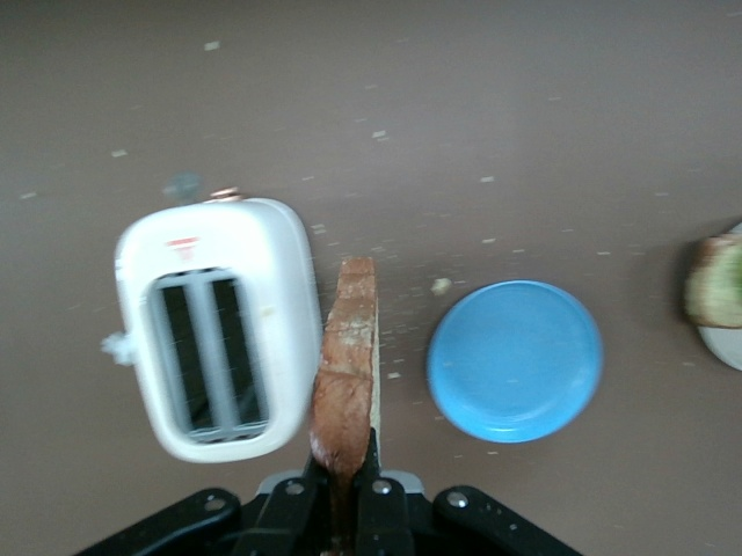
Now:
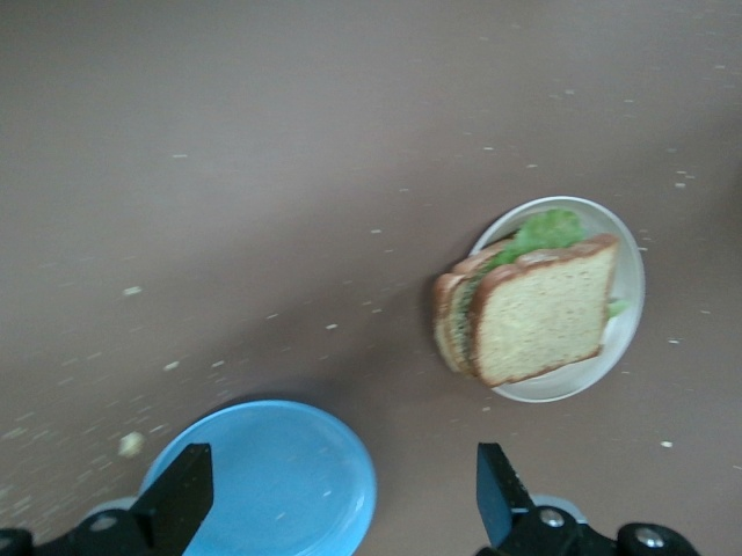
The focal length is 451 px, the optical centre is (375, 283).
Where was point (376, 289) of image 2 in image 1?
[645, 236]
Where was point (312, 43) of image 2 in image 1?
[671, 44]
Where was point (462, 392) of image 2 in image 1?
[676, 341]
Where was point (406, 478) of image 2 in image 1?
[608, 393]
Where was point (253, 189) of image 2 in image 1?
[590, 136]
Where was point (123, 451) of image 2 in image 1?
[434, 288]
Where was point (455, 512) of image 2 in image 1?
[633, 438]
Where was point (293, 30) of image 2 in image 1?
[662, 32]
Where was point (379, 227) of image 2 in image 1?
[665, 191]
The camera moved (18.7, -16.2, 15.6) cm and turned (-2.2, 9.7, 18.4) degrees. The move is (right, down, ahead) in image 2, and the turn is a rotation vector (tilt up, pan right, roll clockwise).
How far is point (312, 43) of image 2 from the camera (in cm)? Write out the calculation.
In image 1: (671, 44)
Lens distortion: small
Corrected for the turn = (671, 44) rotated by (2.2, -9.7, -18.4) degrees = (493, -25)
Parallax in x = 493 − 312 = 181 px
Pixels from centre = 493 − 375 = 118 px
Depth = (focal length × move right − pixels from centre × move ahead) ÷ parallax = (451 × 18.7 − 118 × 15.6) ÷ 181 = (8433.7 − 1840.8) ÷ 181 = 6592.9 ÷ 181 = 36.4 cm
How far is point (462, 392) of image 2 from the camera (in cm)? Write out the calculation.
In image 1: (676, 341)
Lens distortion: small
Corrected for the turn = (676, 341) rotated by (2.2, -9.7, -18.4) degrees = (577, 242)
Parallax in y = 242 − 392 = -150 px
Pixels from centre = 242 − 283 = -41 px
Depth = (focal length × move down − pixels from centre × move ahead) ÷ parallax = (451 × (-16.2) − (-41) × 15.6) ÷ (-150) = (-7306.2 − (-639.6)) ÷ (-150) = -6666.6 ÷ (-150) = 44.4 cm
